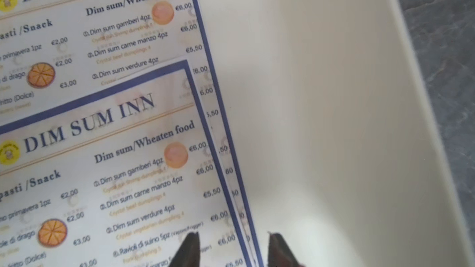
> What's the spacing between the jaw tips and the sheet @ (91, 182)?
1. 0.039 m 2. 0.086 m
2
